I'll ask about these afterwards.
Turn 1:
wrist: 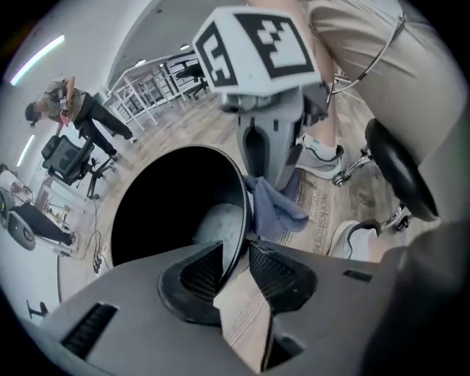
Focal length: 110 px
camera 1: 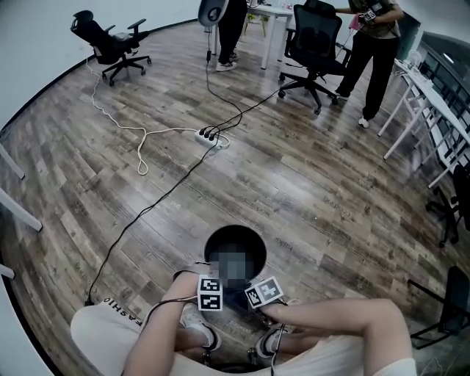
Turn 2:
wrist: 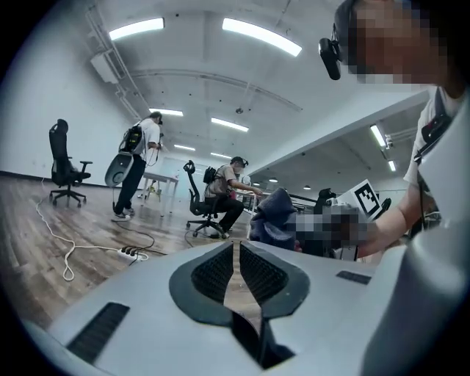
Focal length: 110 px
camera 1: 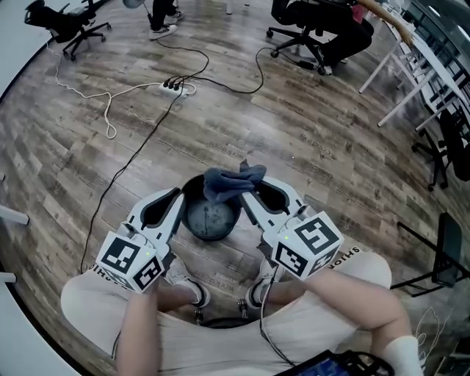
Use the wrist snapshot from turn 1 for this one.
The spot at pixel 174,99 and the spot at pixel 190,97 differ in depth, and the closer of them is the spot at pixel 190,97.
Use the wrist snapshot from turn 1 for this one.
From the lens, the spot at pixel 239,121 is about 13.9 centimetres away.
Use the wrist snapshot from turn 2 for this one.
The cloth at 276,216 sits 16.2 centimetres from the camera.
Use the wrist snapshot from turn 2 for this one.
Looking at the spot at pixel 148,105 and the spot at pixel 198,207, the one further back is the spot at pixel 148,105.
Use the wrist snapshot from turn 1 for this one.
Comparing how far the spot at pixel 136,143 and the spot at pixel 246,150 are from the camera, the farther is the spot at pixel 136,143.
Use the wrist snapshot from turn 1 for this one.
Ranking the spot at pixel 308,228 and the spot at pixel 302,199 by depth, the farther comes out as the spot at pixel 302,199.
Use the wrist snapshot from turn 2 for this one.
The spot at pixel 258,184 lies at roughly 537.6 centimetres from the camera.
